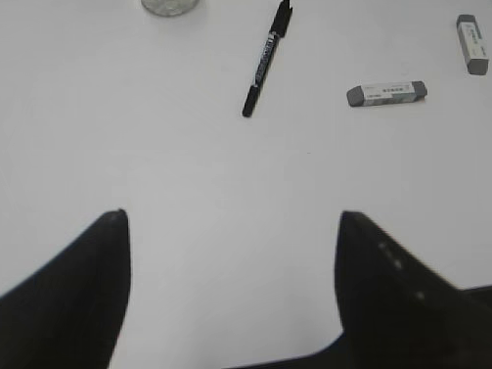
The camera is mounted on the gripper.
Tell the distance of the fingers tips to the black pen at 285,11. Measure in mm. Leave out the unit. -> 372
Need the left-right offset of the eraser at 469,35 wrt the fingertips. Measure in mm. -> 223 right
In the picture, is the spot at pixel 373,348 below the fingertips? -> yes
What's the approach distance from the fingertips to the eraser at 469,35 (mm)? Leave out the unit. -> 343
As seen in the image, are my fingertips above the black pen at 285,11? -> no
